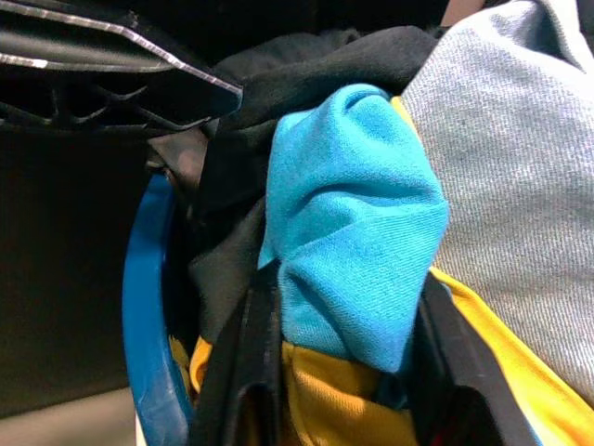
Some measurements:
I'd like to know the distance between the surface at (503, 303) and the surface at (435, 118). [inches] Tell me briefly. The distance from the surface at (503, 303) to the surface at (435, 118) is 2.2in.
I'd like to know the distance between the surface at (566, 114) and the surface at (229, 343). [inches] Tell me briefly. The distance from the surface at (566, 114) to the surface at (229, 343) is 4.0in.
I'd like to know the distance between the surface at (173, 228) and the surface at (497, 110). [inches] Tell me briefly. The distance from the surface at (173, 228) to the surface at (497, 110) is 4.7in.
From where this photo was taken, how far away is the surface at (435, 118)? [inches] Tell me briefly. Measured from the camera, the surface at (435, 118) is 4.3in away.
